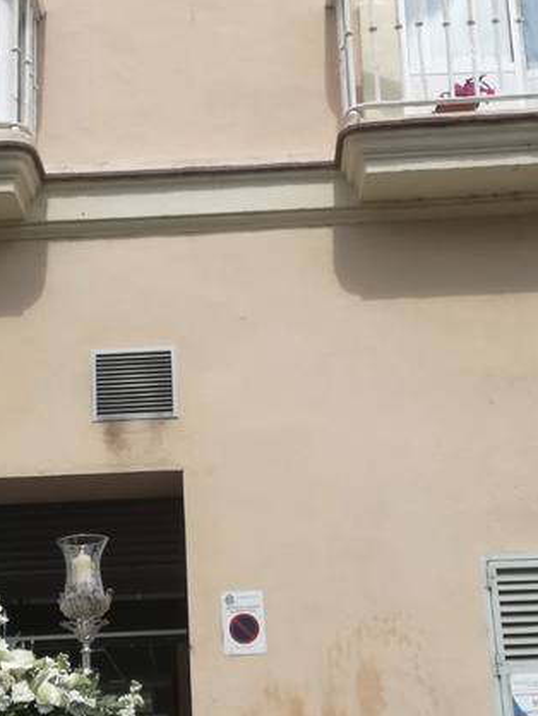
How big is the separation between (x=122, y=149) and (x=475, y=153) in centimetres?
209

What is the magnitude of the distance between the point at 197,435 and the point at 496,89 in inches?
109

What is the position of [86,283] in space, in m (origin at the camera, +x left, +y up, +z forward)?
(1.07, 0.44, 8.21)

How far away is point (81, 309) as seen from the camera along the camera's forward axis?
8.17m

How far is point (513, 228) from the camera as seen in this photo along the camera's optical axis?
833 cm

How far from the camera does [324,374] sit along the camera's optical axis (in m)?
8.06

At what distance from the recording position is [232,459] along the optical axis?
7.89 metres

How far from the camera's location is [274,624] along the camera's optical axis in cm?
759

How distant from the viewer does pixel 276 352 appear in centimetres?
810

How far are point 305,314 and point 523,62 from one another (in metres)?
2.05

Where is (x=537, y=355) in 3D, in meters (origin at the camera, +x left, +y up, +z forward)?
(-1.51, 0.01, 8.07)

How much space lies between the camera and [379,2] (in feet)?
27.9

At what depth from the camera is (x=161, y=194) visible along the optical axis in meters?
8.33

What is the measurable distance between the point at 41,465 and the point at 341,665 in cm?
200

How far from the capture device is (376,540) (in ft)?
25.4

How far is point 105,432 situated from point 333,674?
1.84 m

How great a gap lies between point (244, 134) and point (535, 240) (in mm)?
1831

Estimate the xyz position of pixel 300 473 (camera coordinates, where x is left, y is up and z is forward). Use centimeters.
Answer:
(-18, -65, 787)
